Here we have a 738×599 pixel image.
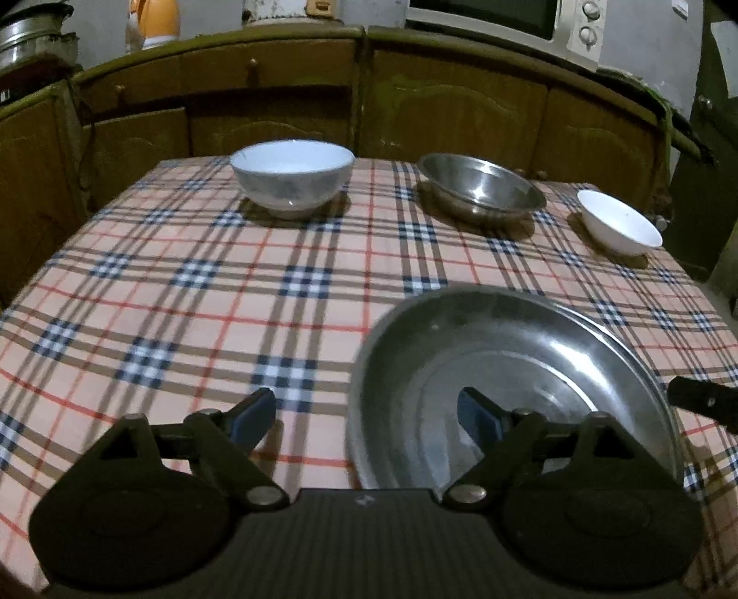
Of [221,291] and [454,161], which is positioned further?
[454,161]

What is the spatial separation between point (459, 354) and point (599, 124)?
709 millimetres

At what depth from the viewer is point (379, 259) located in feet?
1.00

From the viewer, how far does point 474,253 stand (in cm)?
33.2

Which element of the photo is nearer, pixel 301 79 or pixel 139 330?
pixel 139 330

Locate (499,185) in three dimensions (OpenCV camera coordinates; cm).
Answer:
(17.8, -17.6, 41.7)

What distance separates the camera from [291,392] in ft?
0.65

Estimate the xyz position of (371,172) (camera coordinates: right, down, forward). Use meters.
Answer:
(0.005, -0.208, 0.470)

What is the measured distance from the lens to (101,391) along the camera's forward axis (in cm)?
17.3

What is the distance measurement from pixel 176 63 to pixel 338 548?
0.82m

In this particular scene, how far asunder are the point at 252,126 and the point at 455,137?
1.379ft

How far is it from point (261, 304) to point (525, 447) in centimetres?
21.4

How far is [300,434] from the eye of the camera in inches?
7.00

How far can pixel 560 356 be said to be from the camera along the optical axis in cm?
21.4

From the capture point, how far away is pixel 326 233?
0.33m

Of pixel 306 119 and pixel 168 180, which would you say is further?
pixel 306 119

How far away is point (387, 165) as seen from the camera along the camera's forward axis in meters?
0.51

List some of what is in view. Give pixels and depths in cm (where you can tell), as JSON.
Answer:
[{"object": "deep white bowl", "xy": [291, 177], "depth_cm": 28.0}, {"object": "plaid tablecloth", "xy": [184, 300], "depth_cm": 24.4}, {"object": "steel bowl", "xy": [482, 189], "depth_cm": 42.5}, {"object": "shallow white bowl", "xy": [618, 224]}]
